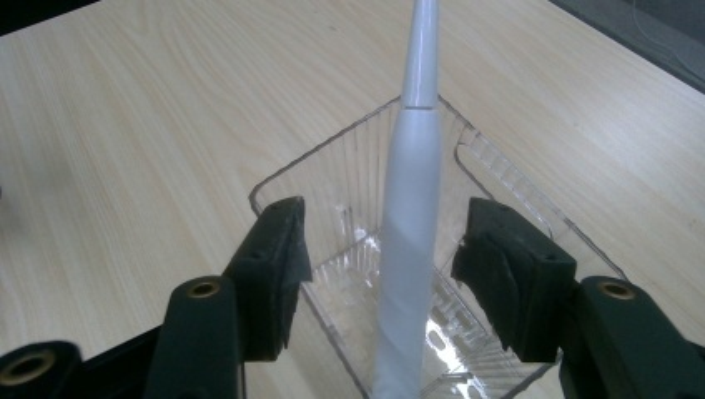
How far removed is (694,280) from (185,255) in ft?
1.090

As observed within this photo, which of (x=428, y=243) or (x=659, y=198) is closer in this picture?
(x=428, y=243)

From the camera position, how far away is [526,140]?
0.286 metres

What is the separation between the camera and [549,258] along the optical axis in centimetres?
7.3

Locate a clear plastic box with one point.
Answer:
(350,178)

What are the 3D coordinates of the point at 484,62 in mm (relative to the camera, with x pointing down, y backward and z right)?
(-127, -329, 123)

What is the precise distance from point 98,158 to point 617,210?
1.283 ft

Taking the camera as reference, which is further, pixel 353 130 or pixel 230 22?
pixel 230 22

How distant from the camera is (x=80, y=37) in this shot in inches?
13.89

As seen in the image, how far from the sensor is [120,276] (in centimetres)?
23.6

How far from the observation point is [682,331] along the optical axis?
21.6 centimetres

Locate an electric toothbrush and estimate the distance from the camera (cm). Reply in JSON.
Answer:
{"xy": [408, 250], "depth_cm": 14.7}

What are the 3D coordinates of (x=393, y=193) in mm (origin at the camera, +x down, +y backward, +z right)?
(-3, -147, 17)

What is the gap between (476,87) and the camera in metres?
0.314

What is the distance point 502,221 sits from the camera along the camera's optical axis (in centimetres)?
8.8

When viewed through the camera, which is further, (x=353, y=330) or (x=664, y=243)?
(x=664, y=243)

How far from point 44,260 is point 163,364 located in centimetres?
26.4

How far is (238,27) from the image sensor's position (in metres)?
0.356

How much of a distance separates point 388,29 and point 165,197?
0.255 metres
